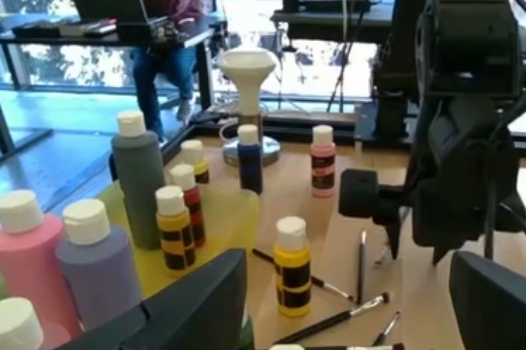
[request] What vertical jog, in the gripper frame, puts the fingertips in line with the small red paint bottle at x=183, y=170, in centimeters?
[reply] It's 9.8 cm down.
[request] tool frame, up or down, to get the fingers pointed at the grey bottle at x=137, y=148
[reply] Move the gripper down.
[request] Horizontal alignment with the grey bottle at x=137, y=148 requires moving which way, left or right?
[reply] That's left.
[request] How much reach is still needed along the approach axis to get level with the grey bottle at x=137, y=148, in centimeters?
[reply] 37.1 cm.
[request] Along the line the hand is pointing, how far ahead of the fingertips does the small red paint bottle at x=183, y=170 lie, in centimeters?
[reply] It's 38.7 cm.
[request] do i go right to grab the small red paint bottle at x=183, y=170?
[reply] no
